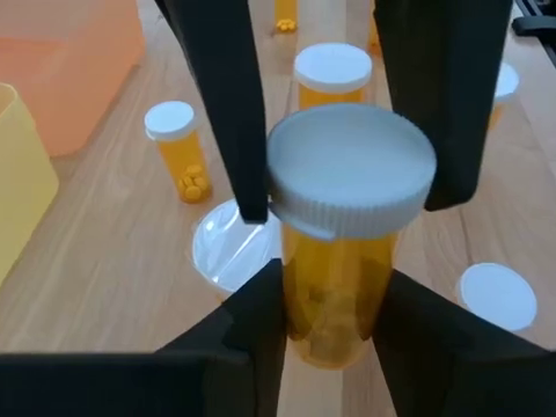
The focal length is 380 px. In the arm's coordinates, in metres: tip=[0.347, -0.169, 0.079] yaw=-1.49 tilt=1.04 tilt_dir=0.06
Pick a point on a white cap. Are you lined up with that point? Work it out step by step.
White cap: at (351, 174)
Spot straight below the gripper: (328, 277)
Gap right in the picture ≈ -0.002 m
Gap up in the picture ≈ -0.017 m, ignoring height (the point only appears above the landing spot because of the viewpoint)
Picture right, in the arm's axes = (cos(yaw), sin(yaw)) = (cos(-1.49), sin(-1.49)) = (0.081, -0.997)
Picture up, in the arm's axes = (-sin(yaw), cos(yaw)) = (0.997, 0.081)
Move = gap right * picture right + gap up * picture up = -0.002 * (0.081, -0.997) + (-0.017) * (0.997, 0.081) = (-0.017, 0.001) m
New position = tip + move = (0.347, -0.169) + (-0.017, 0.001) = (0.330, -0.168) m
Length of the move = sqrt((-0.017)^2 + 0.001^2) = 0.017 m
Lined up (within 0.02 m)? 0.017 < 0.02, so yes
